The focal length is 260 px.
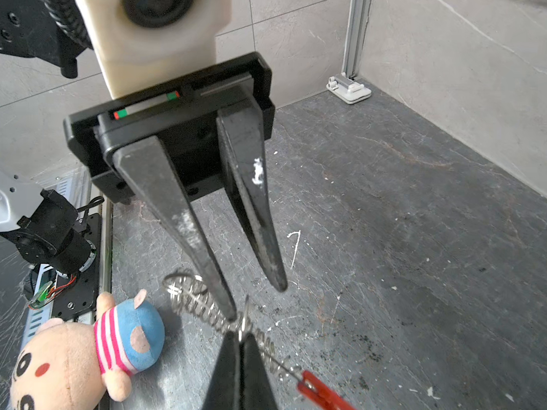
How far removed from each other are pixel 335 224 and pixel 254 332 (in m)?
0.21

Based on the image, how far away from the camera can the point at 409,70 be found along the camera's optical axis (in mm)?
630

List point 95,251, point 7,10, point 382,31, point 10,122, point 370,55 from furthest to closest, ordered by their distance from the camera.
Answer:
point 370,55 > point 382,31 > point 10,122 > point 95,251 > point 7,10

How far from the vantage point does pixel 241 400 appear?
0.07 m

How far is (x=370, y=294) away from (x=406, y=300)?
0.146ft

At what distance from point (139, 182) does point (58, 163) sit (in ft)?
2.35

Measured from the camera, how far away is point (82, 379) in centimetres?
26.8

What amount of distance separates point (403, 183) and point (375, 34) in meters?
0.41

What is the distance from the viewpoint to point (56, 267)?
0.38 metres

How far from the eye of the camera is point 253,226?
0.376 ft

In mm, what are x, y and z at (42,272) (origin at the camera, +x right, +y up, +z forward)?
(-427, -116, 427)

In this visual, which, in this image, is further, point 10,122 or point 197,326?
point 10,122

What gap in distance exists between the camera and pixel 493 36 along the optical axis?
1.547 ft

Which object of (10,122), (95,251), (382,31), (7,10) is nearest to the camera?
(7,10)

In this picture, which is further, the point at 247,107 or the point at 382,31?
the point at 382,31

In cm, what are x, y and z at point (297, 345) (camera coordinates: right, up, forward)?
(2.9, -17.2, 34.8)

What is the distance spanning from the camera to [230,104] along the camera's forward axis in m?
0.12

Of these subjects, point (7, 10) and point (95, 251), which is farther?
point (95, 251)

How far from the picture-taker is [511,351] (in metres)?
0.34

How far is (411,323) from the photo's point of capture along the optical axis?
360 millimetres

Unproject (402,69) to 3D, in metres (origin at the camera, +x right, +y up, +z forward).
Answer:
(0.302, 0.304, 0.644)

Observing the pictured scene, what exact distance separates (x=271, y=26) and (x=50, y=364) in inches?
28.43

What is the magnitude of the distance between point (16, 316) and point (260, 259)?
0.52 m
